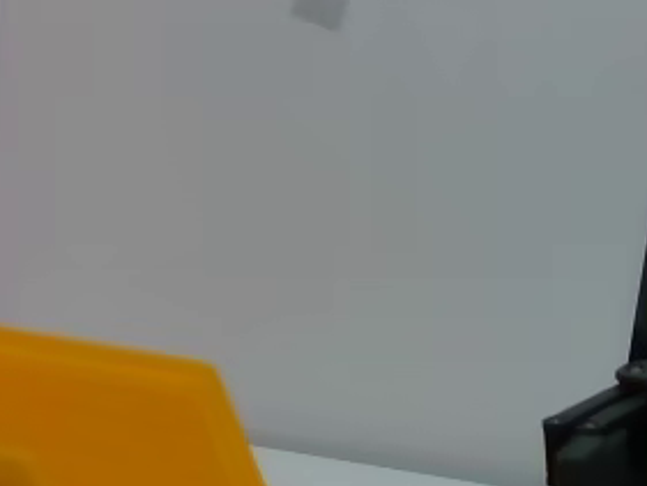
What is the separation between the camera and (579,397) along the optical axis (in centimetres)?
80.7

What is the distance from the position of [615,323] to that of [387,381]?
0.136 m

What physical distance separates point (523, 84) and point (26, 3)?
29.2cm

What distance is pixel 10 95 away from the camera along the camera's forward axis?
0.845 m

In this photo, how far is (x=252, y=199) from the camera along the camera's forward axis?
827 millimetres

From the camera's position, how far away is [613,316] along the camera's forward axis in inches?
31.45

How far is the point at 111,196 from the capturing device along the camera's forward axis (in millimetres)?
841

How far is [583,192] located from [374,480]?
0.658 feet

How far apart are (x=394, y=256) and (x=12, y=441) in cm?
34.2

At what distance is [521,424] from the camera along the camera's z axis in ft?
2.674

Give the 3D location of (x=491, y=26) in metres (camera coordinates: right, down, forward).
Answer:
(0.093, -0.120, 0.792)

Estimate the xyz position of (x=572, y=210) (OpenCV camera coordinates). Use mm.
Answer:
(140, -18, 796)

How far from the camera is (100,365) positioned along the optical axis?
50.9 centimetres

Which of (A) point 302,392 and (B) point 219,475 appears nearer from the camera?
(B) point 219,475

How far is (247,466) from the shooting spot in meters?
0.502

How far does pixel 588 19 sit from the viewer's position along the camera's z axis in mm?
782

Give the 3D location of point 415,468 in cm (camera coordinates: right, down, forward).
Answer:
(5.5, 13.5, 82.9)

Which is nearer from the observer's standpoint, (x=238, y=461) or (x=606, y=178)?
(x=238, y=461)

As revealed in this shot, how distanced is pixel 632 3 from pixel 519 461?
0.266 meters

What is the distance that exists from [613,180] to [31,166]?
0.342 m
